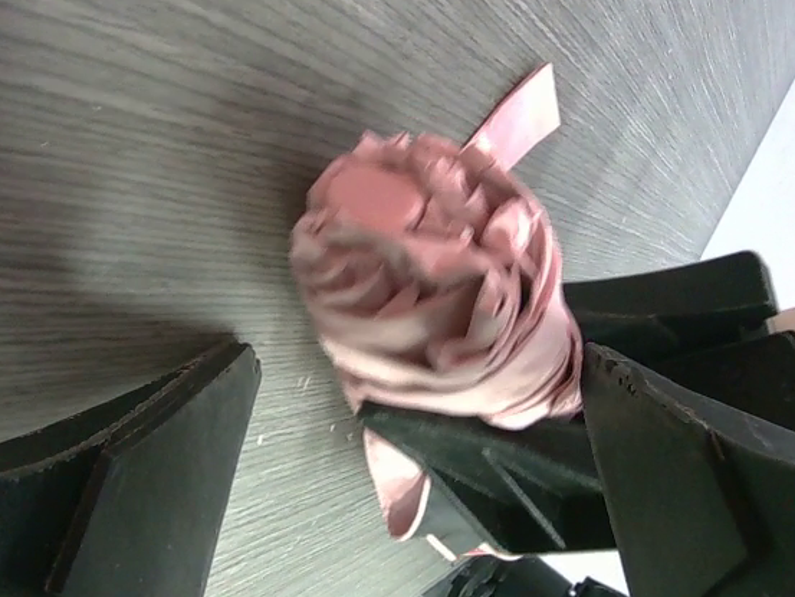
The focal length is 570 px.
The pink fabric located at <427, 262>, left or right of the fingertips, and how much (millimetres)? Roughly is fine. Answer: right 3 mm
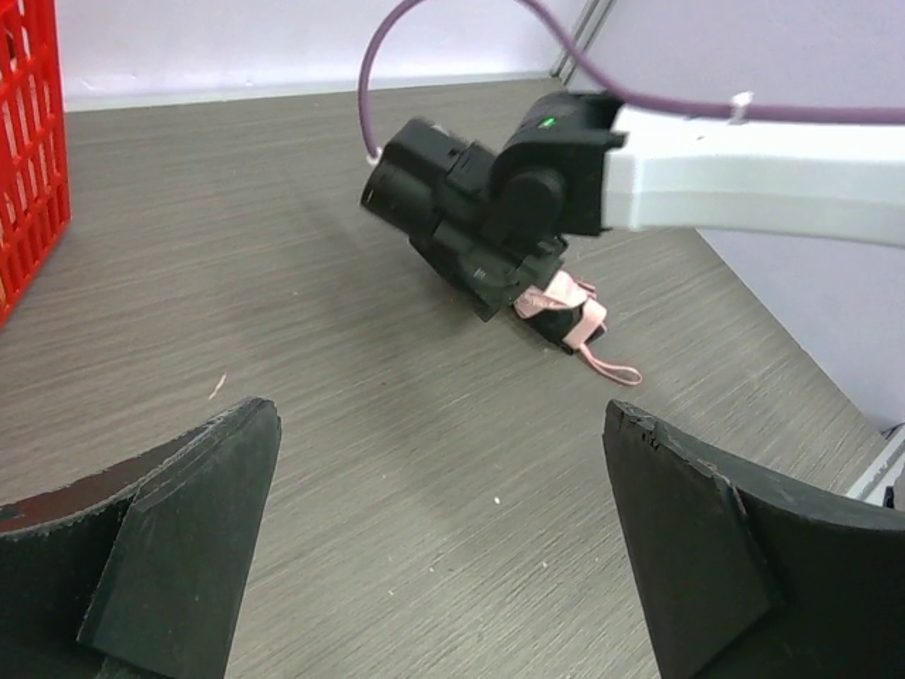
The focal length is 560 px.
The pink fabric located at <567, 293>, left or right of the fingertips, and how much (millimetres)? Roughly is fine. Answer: right 113 mm
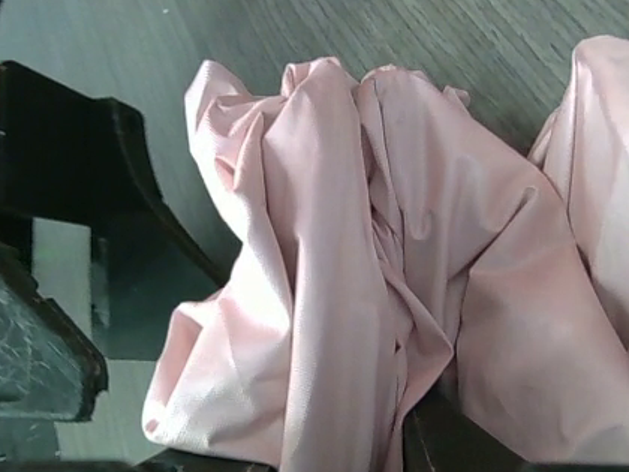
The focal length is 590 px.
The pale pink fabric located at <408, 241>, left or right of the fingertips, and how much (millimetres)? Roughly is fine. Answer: right 11 mm
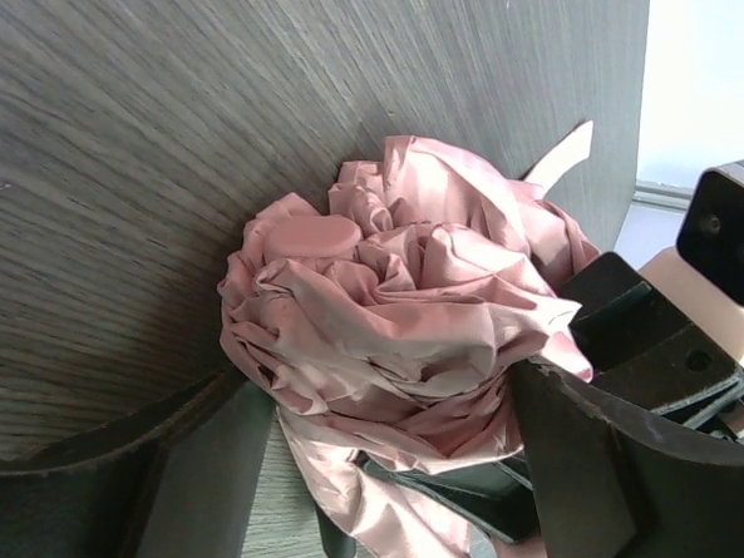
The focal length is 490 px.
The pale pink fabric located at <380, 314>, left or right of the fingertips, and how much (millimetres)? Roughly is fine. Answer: left 2 mm
